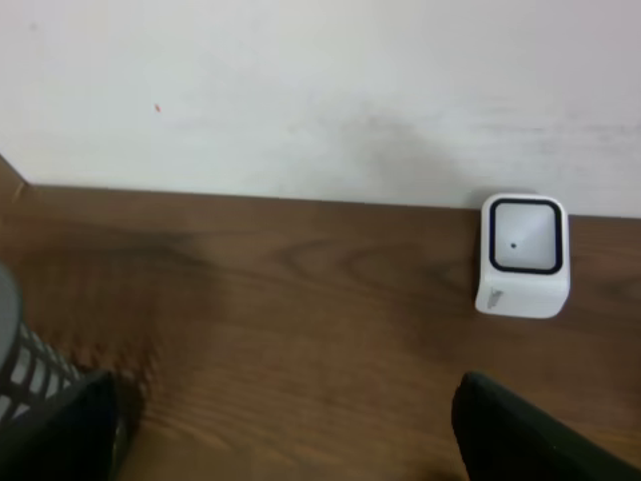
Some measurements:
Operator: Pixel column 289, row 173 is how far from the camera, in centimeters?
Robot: 61.8 cm
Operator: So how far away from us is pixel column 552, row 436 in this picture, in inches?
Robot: 2.7 in
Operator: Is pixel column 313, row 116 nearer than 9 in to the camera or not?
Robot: No
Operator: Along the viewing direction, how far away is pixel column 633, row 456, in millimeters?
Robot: 441 mm
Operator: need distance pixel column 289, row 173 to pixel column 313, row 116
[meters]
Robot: 0.113 m
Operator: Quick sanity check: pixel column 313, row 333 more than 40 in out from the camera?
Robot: No
